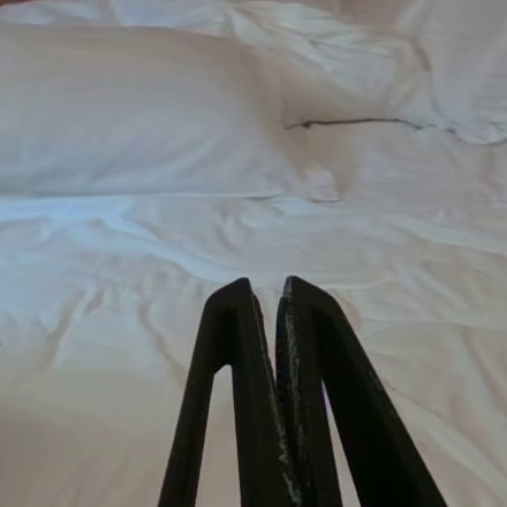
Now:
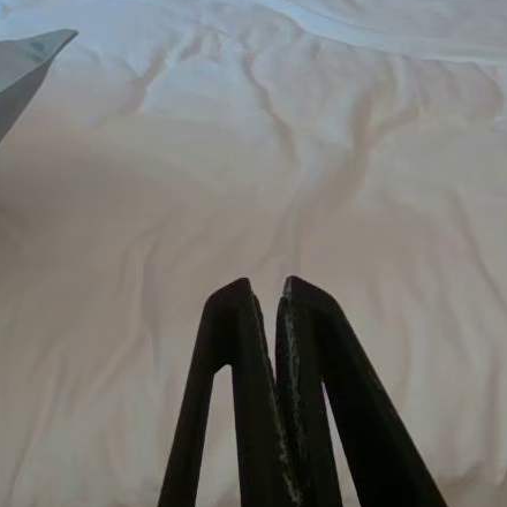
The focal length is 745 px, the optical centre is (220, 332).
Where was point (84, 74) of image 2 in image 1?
[2, 336]
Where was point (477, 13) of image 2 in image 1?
[331, 245]
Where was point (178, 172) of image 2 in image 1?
[91, 421]
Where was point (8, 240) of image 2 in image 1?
out of view
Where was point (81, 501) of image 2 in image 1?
out of view
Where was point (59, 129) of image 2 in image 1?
out of view
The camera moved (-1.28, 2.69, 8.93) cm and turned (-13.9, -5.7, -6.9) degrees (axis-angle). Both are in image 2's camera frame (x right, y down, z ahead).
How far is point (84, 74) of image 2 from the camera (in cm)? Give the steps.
Match in image 1: (2, 336)
Lens distortion: small
With the camera's turn undone = (2, 336) rotated by (13.9, 5.7, 6.9) degrees = (87, 132)
Parallax in y = 132 − 74 = 58 px
Pixels from centre = 132 − 332 = -200 px
Depth = (focal length × move down − pixels from centre × move ahead) ÷ parallax = (745 × 2.69 − (-200) × 8.93) ÷ 58 = (2004.05 − (-1786)) ÷ 58 = 3790.05 ÷ 58 = 65.3 cm
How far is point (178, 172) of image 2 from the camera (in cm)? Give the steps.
Match in image 1: (91, 421)
Lens distortion: small
With the camera's turn undone = (91, 421) rotated by (13.9, 5.7, 6.9) degrees = (167, 228)
Parallax in y = 228 − 172 = 56 px
Pixels from centre = 228 − 332 = -104 px
Depth = (focal length × move down − pixels from centre × move ahead) ÷ parallax = (745 × 2.69 − (-104) × 8.93) ÷ 56 = (2004.05 − (-928.72)) ÷ 56 = 2932.77 ÷ 56 = 52.4 cm
